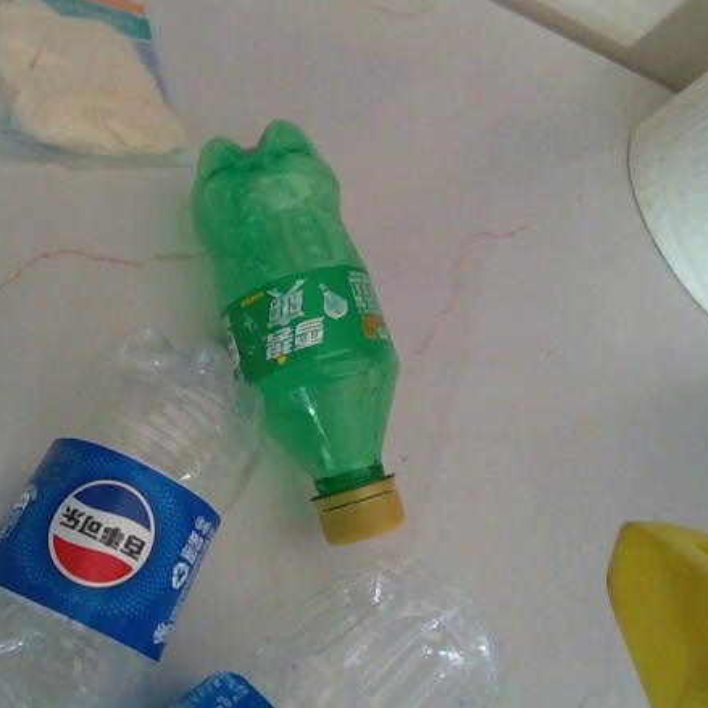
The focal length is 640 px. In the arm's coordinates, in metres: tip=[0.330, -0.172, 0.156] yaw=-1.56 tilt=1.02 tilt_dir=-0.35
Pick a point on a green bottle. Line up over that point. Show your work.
Green bottle: at (304, 337)
Spot straight below the gripper: (126, 595)
Offset right in the image ≈ 0.052 m
Offset up in the image ≈ 0.082 m
Image right, in the arm's axes = (cos(yaw), sin(yaw)) = (cos(-1.56), sin(-1.56)) = (0.011, -1.000)
Image up, in the arm's axes = (-sin(yaw), cos(yaw)) = (1.000, 0.011)
Move = offset right × image right + offset up × image up = 0.052 × (0.011, -1.000) + 0.082 × (1.000, 0.011) = (0.083, -0.051) m
Goal = tip + move = (0.330, -0.172) + (0.083, -0.051) = (0.413, -0.223) m
Distance to move = √(0.083² + (-0.051)²) = 0.097 m
Already lined up (within 0.02 m)? 0.097 ≥ 0.02, so no
